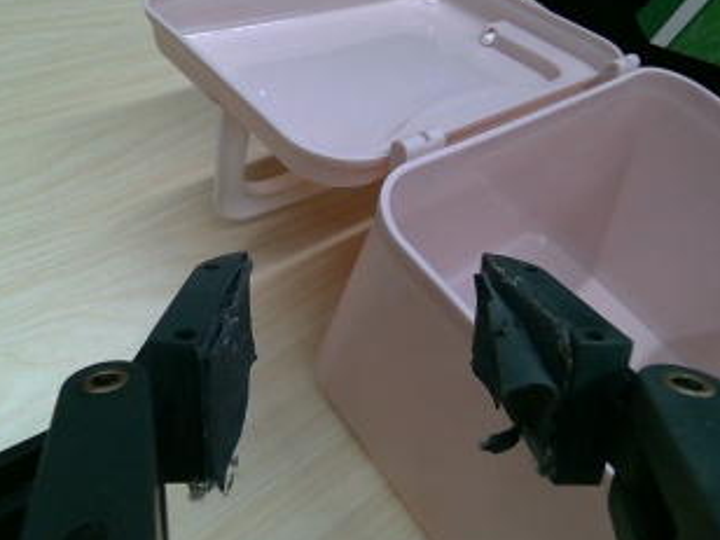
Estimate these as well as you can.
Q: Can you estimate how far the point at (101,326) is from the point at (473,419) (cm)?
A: approx 18.0 cm
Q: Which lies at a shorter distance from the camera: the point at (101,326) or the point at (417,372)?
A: The closer one is the point at (417,372).
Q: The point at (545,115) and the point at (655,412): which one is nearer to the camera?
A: Going with the point at (655,412).
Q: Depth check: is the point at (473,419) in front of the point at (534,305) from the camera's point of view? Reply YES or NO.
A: NO.
